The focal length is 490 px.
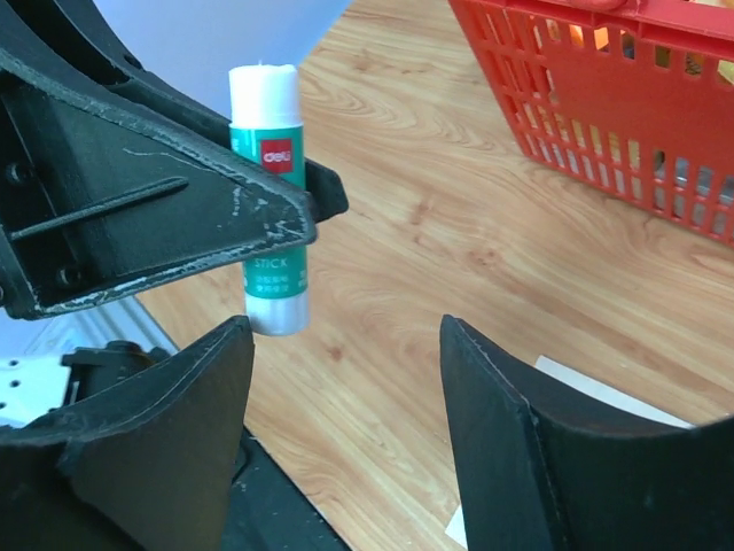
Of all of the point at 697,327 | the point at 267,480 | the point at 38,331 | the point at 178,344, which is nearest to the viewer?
the point at 697,327

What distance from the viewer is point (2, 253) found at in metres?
0.123

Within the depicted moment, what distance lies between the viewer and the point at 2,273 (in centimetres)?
12.6

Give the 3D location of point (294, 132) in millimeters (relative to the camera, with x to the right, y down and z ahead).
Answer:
(-19, -37, 127)

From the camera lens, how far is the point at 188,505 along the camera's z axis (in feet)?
0.296

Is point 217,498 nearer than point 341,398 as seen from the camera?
Yes

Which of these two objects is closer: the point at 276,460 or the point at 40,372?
the point at 40,372

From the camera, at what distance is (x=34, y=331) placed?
647 mm

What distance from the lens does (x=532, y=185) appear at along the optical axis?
0.481 metres

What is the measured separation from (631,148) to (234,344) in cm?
34.5

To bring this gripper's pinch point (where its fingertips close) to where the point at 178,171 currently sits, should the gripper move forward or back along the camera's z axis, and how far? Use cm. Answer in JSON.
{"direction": "back", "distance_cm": 2.5}

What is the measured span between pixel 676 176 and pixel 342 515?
14.56 inches

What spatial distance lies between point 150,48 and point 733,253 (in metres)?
0.652

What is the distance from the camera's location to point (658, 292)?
0.399 metres

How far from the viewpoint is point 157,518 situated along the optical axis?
0.248ft

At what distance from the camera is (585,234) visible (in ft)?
1.448

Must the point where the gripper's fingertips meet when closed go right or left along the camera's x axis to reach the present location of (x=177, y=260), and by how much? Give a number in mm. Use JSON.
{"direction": "left", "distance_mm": 40}

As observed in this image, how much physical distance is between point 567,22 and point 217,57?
529 millimetres

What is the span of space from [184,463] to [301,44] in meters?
0.764

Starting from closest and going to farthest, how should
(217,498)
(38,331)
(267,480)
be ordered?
(217,498) → (267,480) → (38,331)

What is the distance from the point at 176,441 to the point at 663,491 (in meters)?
0.071

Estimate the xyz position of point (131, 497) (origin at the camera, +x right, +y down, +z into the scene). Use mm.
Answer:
(-33, 31, 66)

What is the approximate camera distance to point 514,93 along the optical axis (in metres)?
0.392

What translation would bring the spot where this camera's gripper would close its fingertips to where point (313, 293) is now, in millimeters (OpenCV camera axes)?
(-45, 2, 381)

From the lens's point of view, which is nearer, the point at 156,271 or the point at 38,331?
the point at 156,271

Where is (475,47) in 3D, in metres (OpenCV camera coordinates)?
(0.081, -0.171, 0.371)

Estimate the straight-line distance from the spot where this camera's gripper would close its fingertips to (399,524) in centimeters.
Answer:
31.5
